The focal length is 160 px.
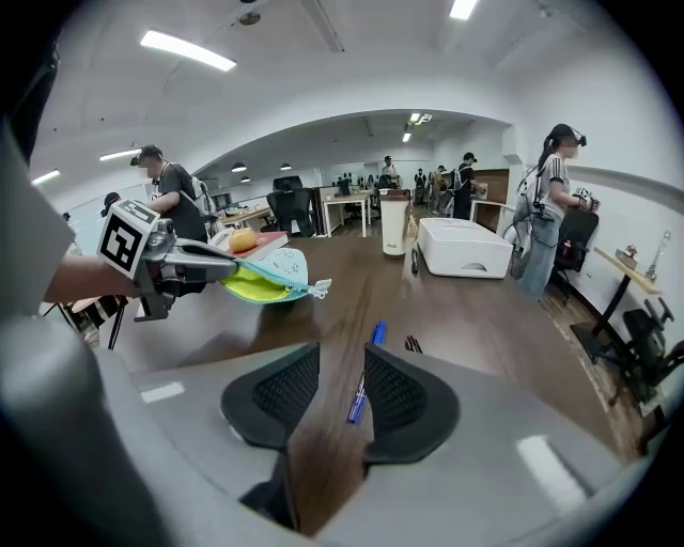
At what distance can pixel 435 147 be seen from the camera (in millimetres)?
4394

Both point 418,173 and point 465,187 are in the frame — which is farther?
point 418,173

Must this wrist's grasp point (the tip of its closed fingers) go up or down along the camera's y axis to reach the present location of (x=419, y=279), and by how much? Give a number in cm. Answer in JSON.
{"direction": "up", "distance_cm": 2.7}

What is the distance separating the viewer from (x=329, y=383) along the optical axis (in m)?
0.169

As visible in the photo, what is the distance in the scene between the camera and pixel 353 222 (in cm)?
411.3

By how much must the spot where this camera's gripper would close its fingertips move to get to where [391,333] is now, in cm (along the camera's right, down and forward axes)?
(8.2, 4.6, 12.0)

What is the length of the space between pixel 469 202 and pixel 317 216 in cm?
309.4

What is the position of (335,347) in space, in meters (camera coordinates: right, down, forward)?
(-0.010, 0.113, 0.215)

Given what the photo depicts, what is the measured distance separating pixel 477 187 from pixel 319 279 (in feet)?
12.759

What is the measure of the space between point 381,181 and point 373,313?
3881mm

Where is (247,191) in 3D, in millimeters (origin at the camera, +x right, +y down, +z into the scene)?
(-3273, -2652, 4835)

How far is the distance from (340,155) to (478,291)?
5.836 m

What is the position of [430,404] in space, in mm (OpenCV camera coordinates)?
(34, 52, 46)

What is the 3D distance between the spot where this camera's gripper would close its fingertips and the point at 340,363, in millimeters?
112

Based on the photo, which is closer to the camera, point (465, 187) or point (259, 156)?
point (465, 187)

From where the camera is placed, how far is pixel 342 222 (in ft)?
12.948

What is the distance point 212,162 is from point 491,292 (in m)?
5.053

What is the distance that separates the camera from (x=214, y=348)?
0.211 metres

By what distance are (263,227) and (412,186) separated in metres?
5.095

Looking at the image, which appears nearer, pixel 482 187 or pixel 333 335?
pixel 333 335

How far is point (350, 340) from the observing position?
0.225m

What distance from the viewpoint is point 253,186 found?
4778 mm

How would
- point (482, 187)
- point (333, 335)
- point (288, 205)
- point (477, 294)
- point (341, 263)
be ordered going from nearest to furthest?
point (333, 335) < point (477, 294) < point (341, 263) < point (288, 205) < point (482, 187)

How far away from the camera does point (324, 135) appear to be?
4257 mm

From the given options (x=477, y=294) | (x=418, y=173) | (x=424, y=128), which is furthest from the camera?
(x=418, y=173)

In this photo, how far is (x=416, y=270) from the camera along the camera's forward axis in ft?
1.225

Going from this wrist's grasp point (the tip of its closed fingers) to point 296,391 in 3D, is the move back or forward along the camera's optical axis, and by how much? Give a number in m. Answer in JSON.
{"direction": "back", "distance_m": 0.026}
